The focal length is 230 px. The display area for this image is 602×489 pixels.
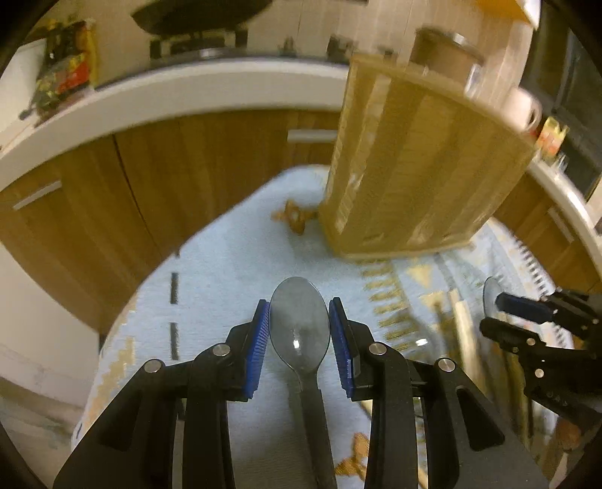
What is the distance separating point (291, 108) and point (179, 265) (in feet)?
0.719

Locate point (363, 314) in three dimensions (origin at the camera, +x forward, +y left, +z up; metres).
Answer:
(0.158, -0.045, -0.047)

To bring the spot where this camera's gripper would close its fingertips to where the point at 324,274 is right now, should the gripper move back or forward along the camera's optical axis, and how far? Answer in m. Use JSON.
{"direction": "forward", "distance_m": 0.044}

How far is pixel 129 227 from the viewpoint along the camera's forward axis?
0.301m

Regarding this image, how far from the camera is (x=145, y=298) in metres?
0.142

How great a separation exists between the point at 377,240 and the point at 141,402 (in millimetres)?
174

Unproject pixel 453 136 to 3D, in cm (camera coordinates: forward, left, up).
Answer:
(9.7, -8.5, 6.3)

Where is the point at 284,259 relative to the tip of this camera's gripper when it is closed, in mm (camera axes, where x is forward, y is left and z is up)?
(48, 12, 27)

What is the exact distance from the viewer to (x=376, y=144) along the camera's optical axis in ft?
0.353

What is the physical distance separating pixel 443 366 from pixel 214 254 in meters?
0.166

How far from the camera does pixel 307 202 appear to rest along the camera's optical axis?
0.726ft

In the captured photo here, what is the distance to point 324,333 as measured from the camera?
0.366 feet

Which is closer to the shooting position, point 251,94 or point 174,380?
point 174,380

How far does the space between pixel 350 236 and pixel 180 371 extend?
0.458 ft

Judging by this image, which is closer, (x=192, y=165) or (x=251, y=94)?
(x=251, y=94)

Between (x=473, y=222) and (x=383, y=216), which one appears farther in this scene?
(x=473, y=222)

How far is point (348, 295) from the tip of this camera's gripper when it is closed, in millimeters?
50

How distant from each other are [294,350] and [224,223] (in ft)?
0.420

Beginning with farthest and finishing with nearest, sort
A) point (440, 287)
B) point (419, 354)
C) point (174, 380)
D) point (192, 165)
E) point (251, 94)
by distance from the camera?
point (192, 165)
point (251, 94)
point (440, 287)
point (419, 354)
point (174, 380)

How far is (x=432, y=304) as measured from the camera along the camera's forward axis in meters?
0.167

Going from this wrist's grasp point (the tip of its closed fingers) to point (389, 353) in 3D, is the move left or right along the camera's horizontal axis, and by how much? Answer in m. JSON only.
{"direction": "right", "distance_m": 0.033}

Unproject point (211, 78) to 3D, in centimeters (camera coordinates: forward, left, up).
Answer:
(17.8, 9.2, 17.7)

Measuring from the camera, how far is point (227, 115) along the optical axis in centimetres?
23.3

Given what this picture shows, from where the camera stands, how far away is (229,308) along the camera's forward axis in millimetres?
149

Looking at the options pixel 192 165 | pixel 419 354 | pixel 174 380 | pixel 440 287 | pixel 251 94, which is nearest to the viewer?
pixel 174 380

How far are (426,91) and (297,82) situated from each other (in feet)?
0.614

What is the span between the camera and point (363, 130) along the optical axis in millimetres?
114
